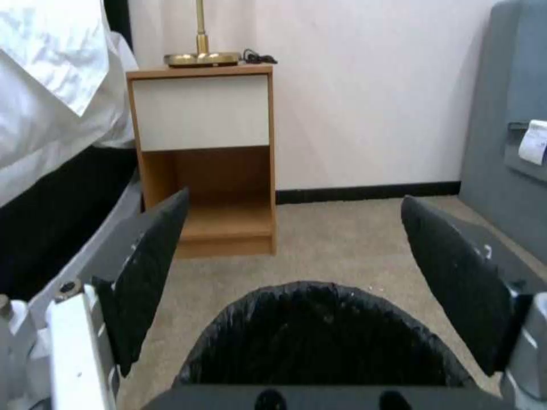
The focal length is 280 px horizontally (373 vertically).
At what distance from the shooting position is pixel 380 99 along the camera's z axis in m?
1.123

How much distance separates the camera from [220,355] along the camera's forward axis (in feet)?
0.929

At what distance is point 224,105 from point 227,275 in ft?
1.205

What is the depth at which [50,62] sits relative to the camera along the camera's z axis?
1.475ft

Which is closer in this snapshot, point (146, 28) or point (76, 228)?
point (76, 228)

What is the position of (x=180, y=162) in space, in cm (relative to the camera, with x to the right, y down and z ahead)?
(-36.7, -12.6, 109.7)

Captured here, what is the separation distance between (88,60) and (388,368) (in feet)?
1.925

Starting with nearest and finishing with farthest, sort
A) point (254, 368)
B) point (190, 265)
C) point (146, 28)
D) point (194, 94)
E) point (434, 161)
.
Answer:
point (254, 368) < point (194, 94) < point (190, 265) < point (146, 28) < point (434, 161)

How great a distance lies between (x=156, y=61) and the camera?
1038 millimetres

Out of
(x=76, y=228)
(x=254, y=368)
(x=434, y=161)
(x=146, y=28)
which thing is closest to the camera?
(x=254, y=368)

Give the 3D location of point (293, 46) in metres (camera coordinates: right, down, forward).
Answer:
(0.074, -0.449, 1.056)

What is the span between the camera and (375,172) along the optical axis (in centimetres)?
119.5

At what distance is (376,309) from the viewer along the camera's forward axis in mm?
314

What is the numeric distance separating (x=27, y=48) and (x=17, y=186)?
15.8 cm

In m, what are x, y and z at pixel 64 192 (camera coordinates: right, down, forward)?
(-0.402, -0.019, 0.532)

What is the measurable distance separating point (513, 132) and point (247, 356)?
3.457 ft

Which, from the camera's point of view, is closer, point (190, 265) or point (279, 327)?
point (279, 327)

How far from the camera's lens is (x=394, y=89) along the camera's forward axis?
1.116 metres

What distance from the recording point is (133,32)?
1011mm

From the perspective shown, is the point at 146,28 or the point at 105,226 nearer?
the point at 105,226

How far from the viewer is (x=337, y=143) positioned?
115.5 cm

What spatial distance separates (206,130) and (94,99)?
0.285 metres

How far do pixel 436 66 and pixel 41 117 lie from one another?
1.249 m
